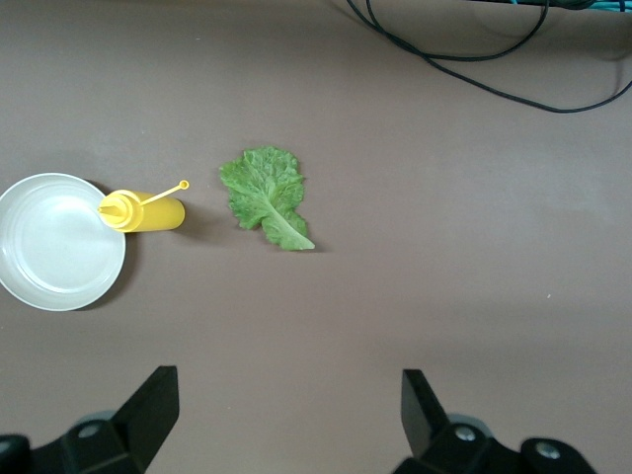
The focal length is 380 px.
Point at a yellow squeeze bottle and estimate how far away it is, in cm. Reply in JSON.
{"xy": [128, 211], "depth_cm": 41.3}
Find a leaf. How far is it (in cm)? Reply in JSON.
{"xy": [262, 180], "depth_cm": 54.4}
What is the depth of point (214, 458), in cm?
58.2
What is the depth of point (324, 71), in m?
0.551
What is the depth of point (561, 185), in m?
0.559
